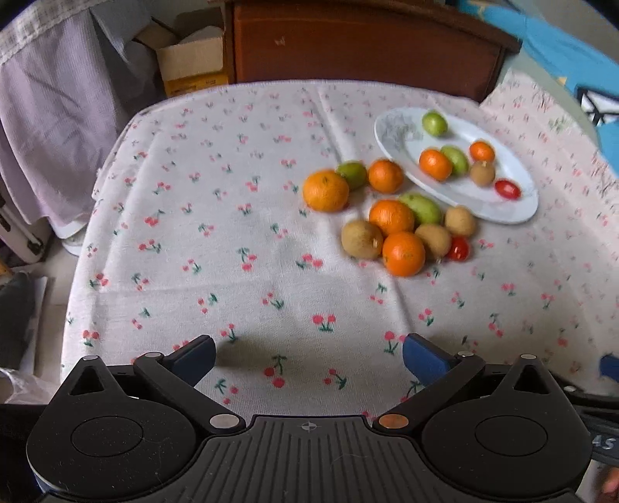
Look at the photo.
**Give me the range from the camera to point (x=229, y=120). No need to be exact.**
298 millimeters

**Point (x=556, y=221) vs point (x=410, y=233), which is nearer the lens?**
point (x=410, y=233)

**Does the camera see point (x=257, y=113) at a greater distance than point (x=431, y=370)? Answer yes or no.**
yes

